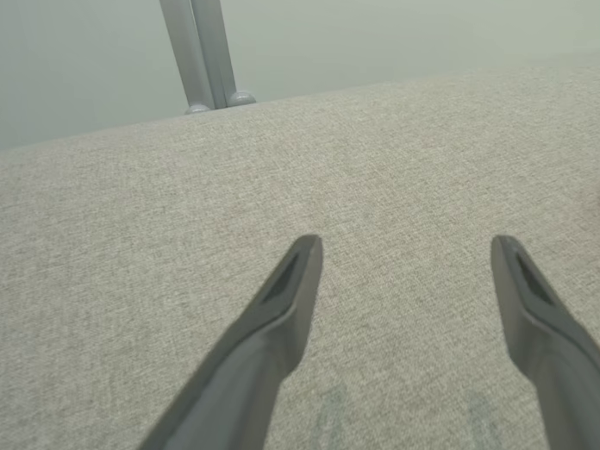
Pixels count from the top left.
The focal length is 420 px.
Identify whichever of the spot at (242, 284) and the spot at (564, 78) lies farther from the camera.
The spot at (564, 78) is deeper.
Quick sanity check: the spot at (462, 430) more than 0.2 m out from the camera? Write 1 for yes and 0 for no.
0
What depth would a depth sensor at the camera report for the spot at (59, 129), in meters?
Around 0.609 m.
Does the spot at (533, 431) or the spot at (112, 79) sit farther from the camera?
It's the spot at (112, 79).
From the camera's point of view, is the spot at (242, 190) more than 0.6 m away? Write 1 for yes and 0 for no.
0
